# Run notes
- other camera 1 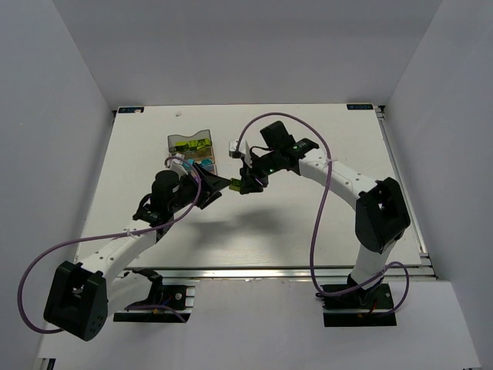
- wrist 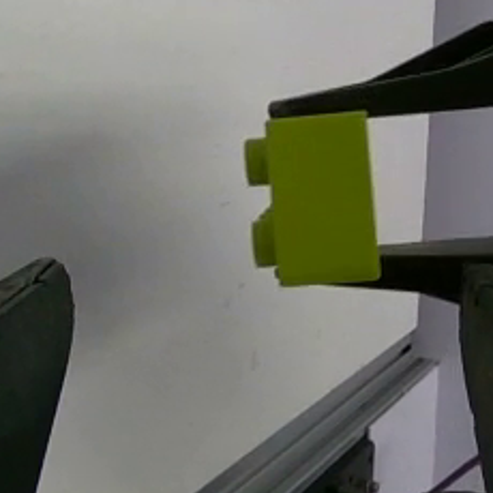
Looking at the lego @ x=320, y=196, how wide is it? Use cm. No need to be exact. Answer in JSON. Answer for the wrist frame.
{"result_cm": 2}
